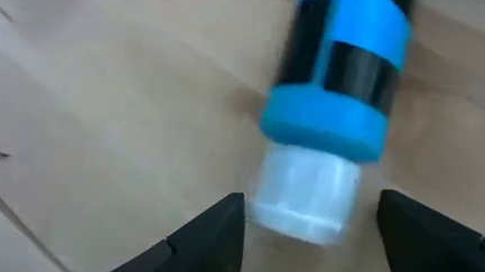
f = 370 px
> Which way should the blue bottle seen at (x=324, y=120) slide to get closer to the centre of the photo, right or left?
left
> Is a small leftward camera yaw a good way to centre the blue bottle seen at (x=324, y=120)?
no
> If paint floods the photo upward from the bottom, does the white cap seen at (x=308, y=179) stay clear of it longer than the blue bottle seen at (x=324, y=120)?
no
